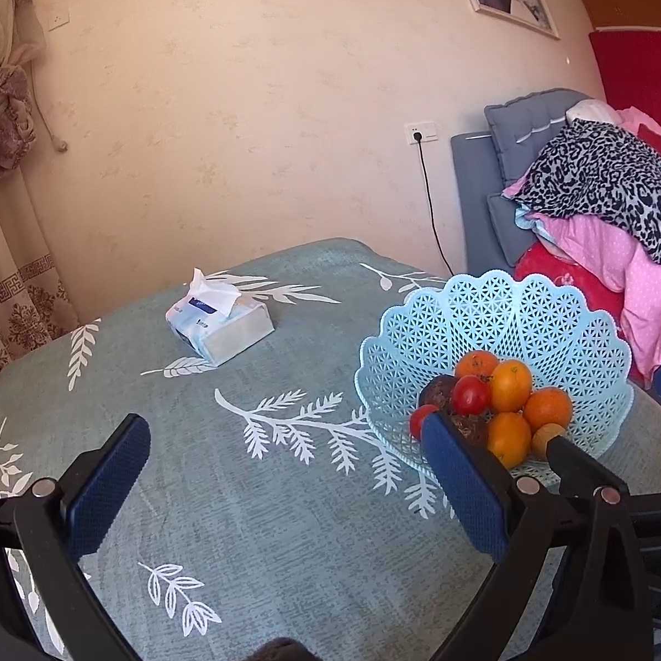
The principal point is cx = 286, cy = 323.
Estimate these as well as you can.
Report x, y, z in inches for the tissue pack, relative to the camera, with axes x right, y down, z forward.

(-2.9, 0.1, 15.1)

